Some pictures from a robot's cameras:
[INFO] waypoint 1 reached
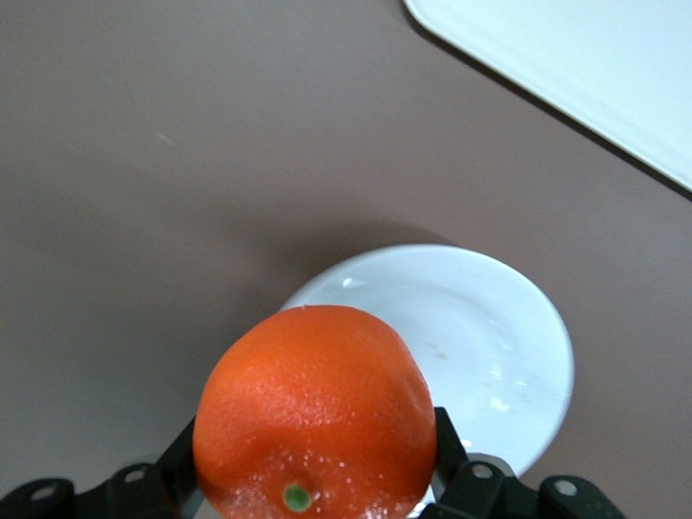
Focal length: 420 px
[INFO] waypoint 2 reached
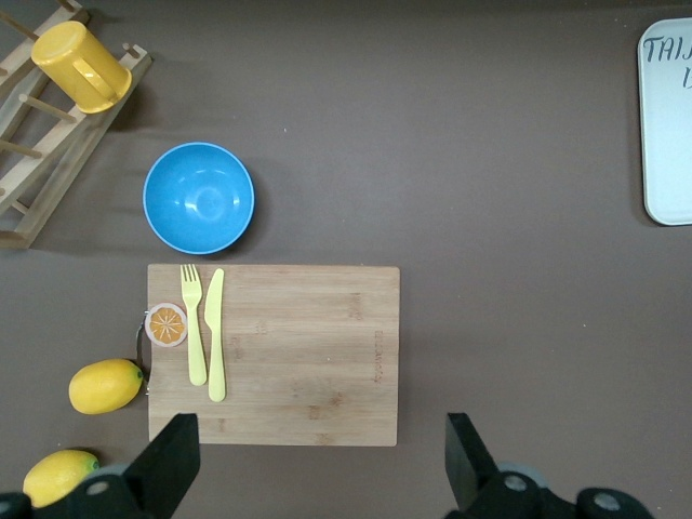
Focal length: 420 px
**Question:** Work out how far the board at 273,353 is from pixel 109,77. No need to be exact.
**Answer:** 0.38 m.

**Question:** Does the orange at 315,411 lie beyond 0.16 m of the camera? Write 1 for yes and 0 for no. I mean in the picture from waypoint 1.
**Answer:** 0

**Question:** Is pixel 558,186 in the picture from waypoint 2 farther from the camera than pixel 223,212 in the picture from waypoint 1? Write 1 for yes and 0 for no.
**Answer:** 1

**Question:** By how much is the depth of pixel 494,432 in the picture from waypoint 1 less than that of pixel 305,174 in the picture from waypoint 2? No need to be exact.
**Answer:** 0.24 m.

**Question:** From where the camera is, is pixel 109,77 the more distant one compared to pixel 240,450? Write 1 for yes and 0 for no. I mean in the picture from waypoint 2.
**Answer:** 0

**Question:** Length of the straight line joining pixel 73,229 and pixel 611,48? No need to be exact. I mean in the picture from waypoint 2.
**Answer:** 0.76 m.

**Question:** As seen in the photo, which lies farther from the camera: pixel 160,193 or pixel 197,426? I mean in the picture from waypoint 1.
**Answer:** Pixel 160,193.

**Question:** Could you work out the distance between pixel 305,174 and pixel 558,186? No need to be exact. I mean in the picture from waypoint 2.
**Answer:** 0.34 m.

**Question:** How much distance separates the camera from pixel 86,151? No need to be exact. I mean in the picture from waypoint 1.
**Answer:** 0.26 m.

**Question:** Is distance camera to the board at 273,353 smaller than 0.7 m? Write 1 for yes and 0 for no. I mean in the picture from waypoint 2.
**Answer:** 1

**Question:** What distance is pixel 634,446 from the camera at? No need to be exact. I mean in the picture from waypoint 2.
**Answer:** 0.56 m.

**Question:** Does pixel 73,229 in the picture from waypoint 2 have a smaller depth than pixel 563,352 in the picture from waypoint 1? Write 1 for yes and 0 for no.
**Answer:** 0

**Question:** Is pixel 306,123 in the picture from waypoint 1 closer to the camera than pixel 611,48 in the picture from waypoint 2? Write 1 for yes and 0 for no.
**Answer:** 1

